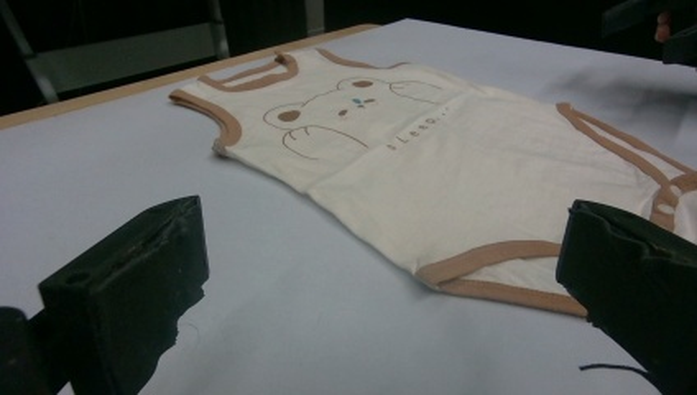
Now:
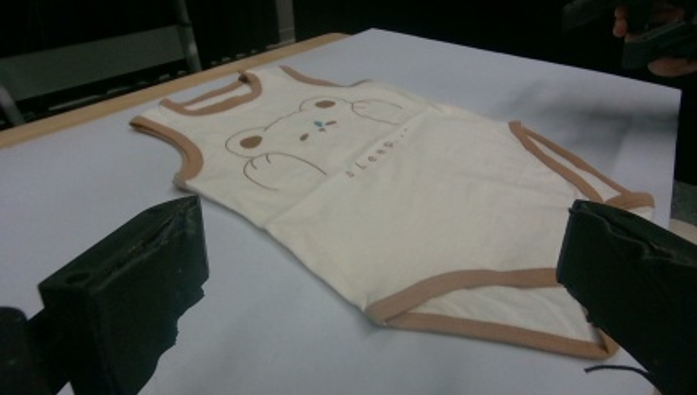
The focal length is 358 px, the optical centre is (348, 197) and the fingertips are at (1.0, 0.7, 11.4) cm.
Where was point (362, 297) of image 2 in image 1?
[411, 261]
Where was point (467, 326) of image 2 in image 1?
[526, 295]
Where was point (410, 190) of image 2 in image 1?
[455, 163]
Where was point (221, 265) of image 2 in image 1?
[260, 227]
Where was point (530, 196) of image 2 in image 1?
[586, 173]
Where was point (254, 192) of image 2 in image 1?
[294, 160]
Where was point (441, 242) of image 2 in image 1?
[492, 213]
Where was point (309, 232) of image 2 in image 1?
[353, 199]
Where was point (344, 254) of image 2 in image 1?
[390, 220]
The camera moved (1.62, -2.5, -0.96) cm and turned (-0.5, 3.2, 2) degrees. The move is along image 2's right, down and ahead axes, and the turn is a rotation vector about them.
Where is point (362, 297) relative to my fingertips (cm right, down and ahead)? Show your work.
Match in image 1: (411, 261)
Lens distortion: small
Without the rotation = (411, 261) rotated by (0.5, -3.2, -2) degrees = (393, 255)
Disparity in y = 255 - 297 = -42 px
Pixels from centre = 255 - 197 = 58 px
Depth = (focal length × move down - pixels from centre × move ahead) / disparity = (358 × (-2.5) - 58 × (-0.96)) / (-42) = (-895 - (-55.68)) / (-42) = -839.32 / (-42) = 20.0 cm
Right of the camera = (x - centre x) × depth / focal length = (362 - 348) × 20.0 / 358 = 0.8 cm
Down from the camera = (y - centre y) × depth / focal length = (297 - 197) × 20.0 / 358 = 5.6 cm
Offset = (right, down, depth) - fingertips = (0.8, 5.6, 20.0) - (1.0, 0.7, 11.4) = (-0.2, 4.9, 8.6) cm
If I closed now, would that point be between the fingertips? no
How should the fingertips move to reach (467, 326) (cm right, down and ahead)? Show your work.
Match in image 1: (526, 295)
Lens distortion: small
Without the rotation = (526, 295) rotated by (0.5, -3.2, -2) degrees = (504, 283)
Disparity in y = 283 - 326 = -43 px
Pixels from centre = 283 - 197 = 86 px
Depth = (focal length × move down - pixels from centre × move ahead) / disparity = (358 × (-2.5) - 86 × (-0.96)) / (-43) = (-895 - (-82.56)) / (-43) = -812.44 / (-43) = 18.9 cm
Right of the camera = (x - centre x) × depth / focal length = (467 - 348) × 18.9 / 358 = 6.3 cm
Down from the camera = (y - centre y) × depth / focal length = (326 - 197) × 18.9 / 358 = 6.8 cm
Offset = (right, down, depth) - fingertips = (6.3, 6.8, 18.9) - (1.0, 0.7, 11.4) = (5.3, 6.1, 7.5) cm
If I closed now, would that point be between the fingertips? no
